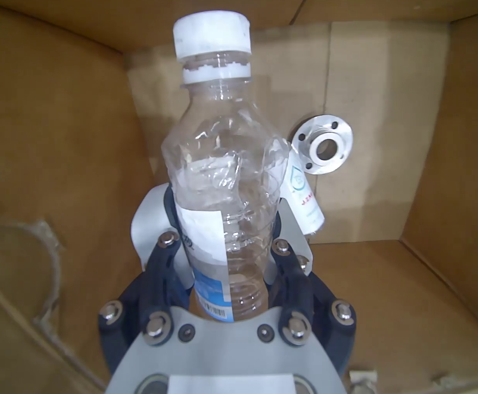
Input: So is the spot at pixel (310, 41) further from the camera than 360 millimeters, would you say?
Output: No
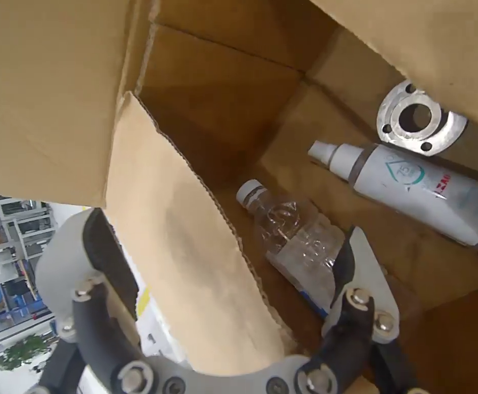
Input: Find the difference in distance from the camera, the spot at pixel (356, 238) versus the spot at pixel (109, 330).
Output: Approx. 40 millimeters
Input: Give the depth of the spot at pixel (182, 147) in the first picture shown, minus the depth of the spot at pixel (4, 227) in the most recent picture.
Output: -3917 millimeters
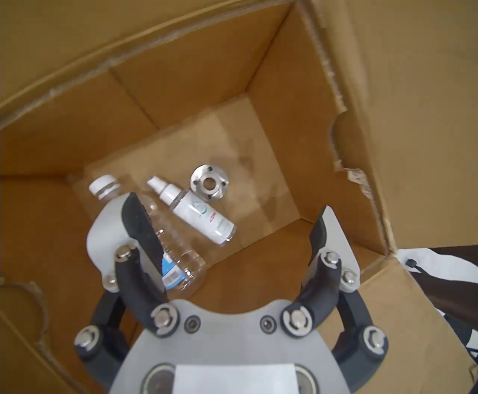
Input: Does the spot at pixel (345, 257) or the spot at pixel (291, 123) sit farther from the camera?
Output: The spot at pixel (291, 123)
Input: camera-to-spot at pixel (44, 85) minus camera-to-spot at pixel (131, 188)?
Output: Approx. -152 millimeters
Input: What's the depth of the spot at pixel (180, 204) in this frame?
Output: Approx. 236 millimeters
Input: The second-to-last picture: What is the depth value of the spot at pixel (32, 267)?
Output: Approx. 4401 millimeters
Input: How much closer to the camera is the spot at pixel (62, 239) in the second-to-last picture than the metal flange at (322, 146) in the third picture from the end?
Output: 100 millimeters
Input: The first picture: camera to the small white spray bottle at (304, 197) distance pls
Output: Approx. 173 millimeters
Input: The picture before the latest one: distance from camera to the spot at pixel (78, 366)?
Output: Approx. 67 millimeters
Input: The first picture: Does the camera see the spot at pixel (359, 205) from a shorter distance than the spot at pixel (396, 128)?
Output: No
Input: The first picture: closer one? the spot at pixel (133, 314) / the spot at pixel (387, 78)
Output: The spot at pixel (133, 314)
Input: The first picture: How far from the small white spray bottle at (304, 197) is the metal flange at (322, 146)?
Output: Approx. 55 millimeters
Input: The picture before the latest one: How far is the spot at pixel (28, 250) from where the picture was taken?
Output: Approx. 4372 millimeters
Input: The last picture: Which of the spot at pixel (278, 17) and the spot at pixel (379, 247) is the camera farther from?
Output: The spot at pixel (379, 247)
